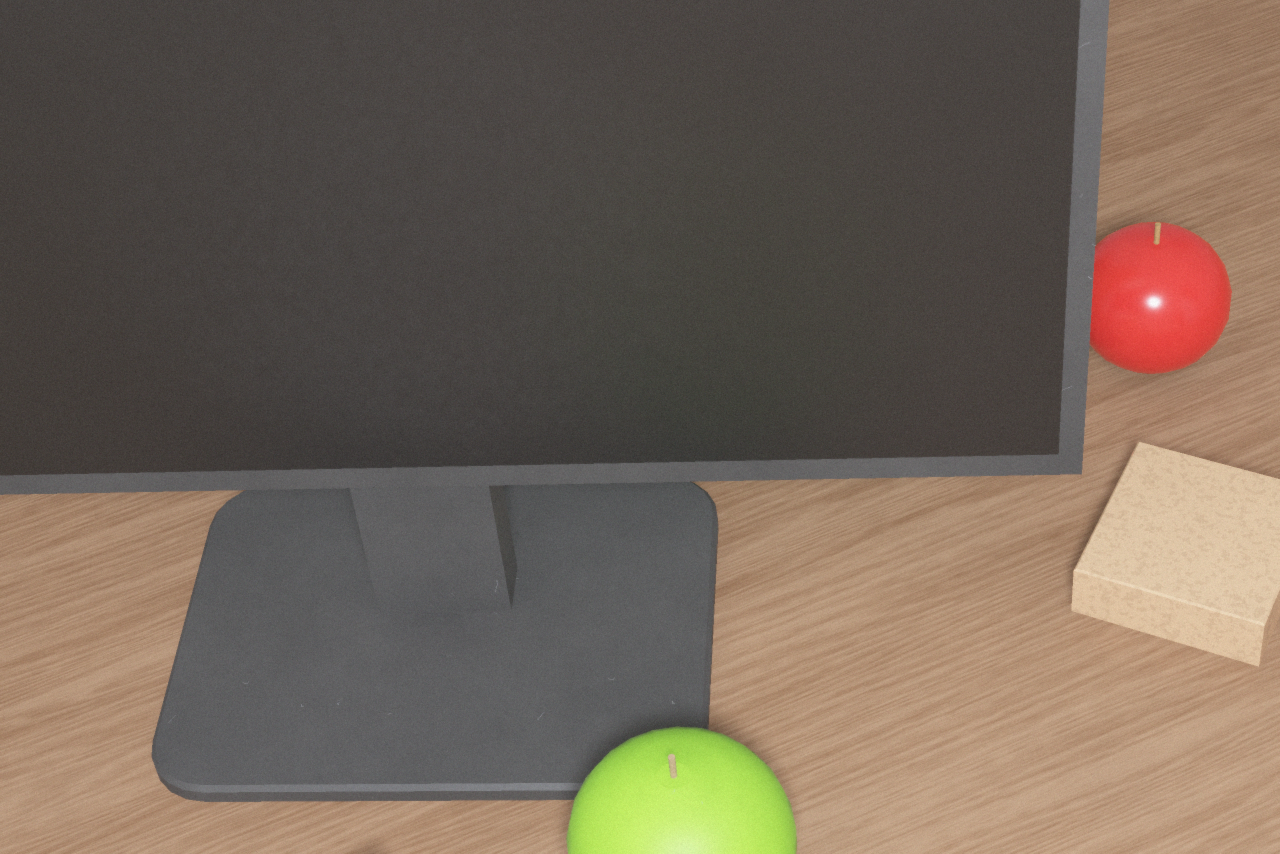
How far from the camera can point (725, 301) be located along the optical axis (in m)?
0.838

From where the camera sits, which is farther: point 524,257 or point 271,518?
point 271,518

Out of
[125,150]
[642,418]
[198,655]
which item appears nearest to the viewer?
[125,150]

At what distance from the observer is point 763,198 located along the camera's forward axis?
80.6 centimetres

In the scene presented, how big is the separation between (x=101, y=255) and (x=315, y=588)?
20.5cm

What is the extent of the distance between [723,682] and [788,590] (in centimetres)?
5.5

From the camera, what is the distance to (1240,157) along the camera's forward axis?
116.5 centimetres

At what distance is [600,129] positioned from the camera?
0.790 meters

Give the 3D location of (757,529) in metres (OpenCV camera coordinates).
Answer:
(0.050, 0.044, 1.008)

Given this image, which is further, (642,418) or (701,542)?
(701,542)

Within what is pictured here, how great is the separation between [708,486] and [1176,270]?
8.69 inches

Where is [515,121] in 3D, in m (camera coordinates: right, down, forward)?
(-0.041, -0.102, 0.790)

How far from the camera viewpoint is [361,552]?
1005 millimetres

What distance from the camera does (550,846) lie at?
0.897m

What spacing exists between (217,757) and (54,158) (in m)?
0.253

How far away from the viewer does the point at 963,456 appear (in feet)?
2.900

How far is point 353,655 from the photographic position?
3.157 ft
